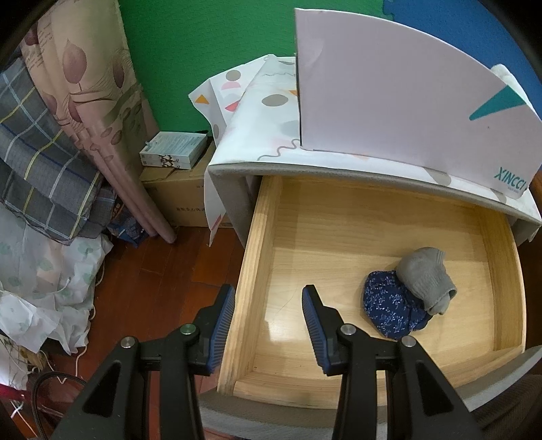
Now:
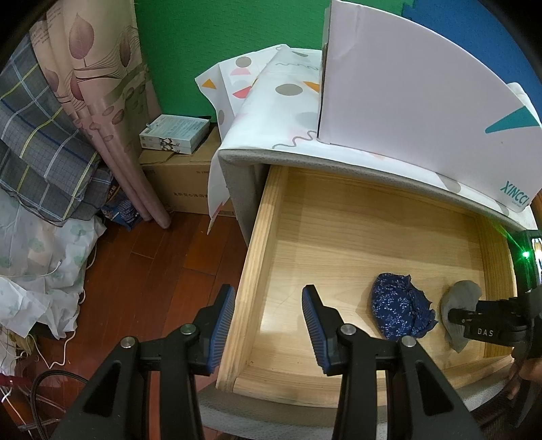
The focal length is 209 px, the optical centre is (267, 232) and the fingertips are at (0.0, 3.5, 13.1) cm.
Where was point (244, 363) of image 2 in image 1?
[245, 368]
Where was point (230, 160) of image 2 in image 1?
[219, 174]
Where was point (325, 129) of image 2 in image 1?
[307, 136]
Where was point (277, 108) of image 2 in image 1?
[262, 119]
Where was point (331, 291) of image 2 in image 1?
[330, 293]
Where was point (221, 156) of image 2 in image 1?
[211, 171]
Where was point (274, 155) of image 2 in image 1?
[259, 166]
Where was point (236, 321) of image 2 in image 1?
[234, 325]
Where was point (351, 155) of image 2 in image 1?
[334, 159]
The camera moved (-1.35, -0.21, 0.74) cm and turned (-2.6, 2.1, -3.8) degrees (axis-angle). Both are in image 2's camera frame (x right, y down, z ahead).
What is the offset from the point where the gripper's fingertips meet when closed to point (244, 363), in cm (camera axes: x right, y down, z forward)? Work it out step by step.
Same point in image 1: (245, 368)
Lens distortion: too large to triangulate
Depth by eye ≈ 16.3 cm
Right of the camera ≈ -2.1 cm
Down from the camera ≈ 12.0 cm
From the fingertips = (right, down, depth) - fingertips = (-2.1, 12.0, 16.3) - (0.0, 3.5, 13.1) = (-2.1, 8.5, 3.2) cm
Between the fingers? no
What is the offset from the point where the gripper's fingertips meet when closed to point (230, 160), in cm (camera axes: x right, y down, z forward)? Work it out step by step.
Same point in image 1: (219, 174)
Lens distortion: small
Corrected for the turn = (219, 174) rotated by (2.6, -2.1, 3.8) degrees = (215, 160)
Disparity in x = 215 - 230 = -15 px
Pixels from centre = 215 - 267 = -52 px
Depth = (focal length · move right - pixels from centre · move ahead) / disparity = (209 · (-1.35) - (-52) · 0.74) / (-15) = (-282.15 - (-38.48)) / (-15) = -243.67 / (-15) = 16.2 cm
Right of the camera ≈ -3.1 cm
Down from the camera ≈ -6.0 cm
From the fingertips = (right, down, depth) - fingertips = (-3.1, -6.0, 16.2) - (0.0, 3.5, 13.1) = (-3.1, -9.5, 3.1) cm
Between the fingers? no
